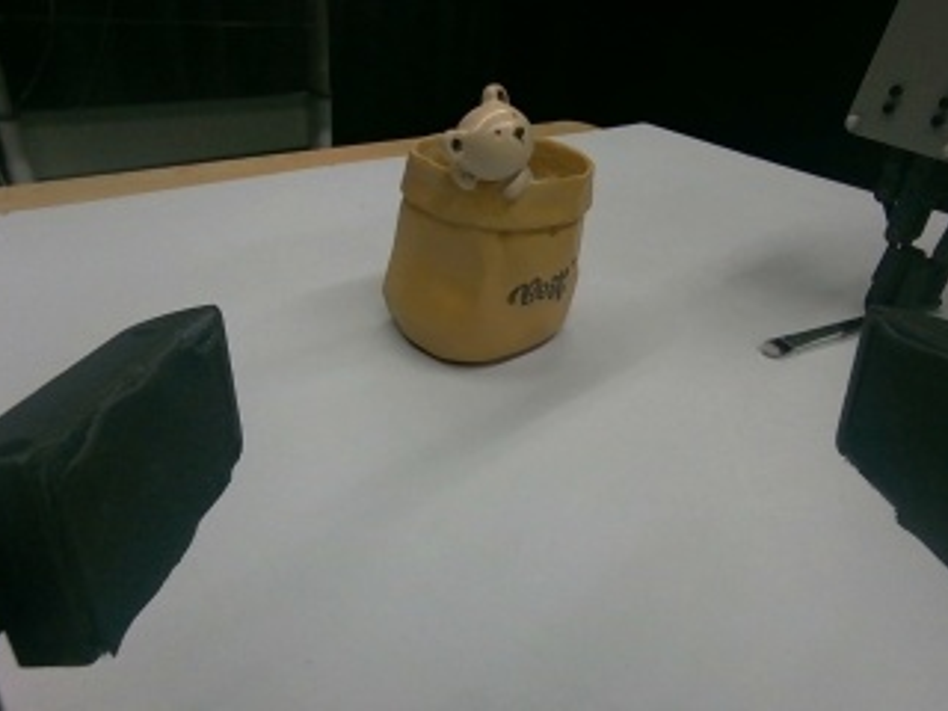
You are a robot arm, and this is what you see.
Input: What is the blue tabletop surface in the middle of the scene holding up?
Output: The tabletop surface is white, not blue, and a sack-shaped pot stands on it.
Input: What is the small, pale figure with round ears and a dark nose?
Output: A small bear figurine
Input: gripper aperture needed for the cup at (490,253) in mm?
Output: 73
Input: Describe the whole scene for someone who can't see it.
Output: A yellow-tan pot shaped like a rolled-top sack, with a little animal figure peeking over its rim, stands on a white surface. Dark gripper fingers show at the left and right edges, and on the right some dark mechanical equipment is beside a thin metallic tool. The background is mostly dark.
